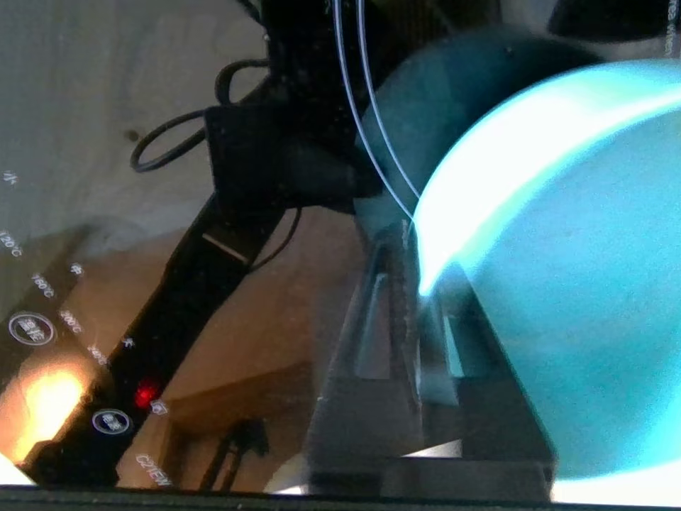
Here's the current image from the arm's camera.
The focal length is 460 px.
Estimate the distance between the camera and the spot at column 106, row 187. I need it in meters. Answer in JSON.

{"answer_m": 0.135}

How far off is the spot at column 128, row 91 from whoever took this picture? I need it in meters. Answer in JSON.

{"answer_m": 0.124}

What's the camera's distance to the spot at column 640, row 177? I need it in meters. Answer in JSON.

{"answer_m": 0.147}

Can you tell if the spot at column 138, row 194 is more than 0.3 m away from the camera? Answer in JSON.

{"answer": false}

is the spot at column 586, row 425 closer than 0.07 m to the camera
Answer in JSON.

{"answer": false}

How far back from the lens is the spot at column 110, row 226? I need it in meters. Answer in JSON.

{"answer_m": 0.141}

